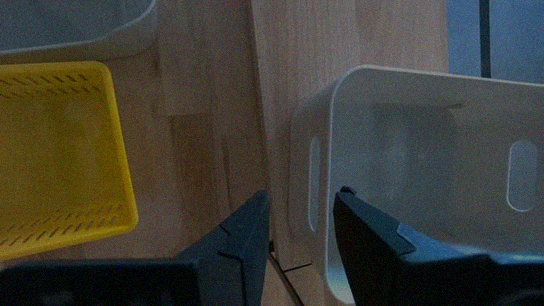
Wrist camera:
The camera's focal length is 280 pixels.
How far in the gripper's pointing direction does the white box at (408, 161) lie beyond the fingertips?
Something like 16.5cm.
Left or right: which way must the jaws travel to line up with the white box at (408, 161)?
Looks like right.
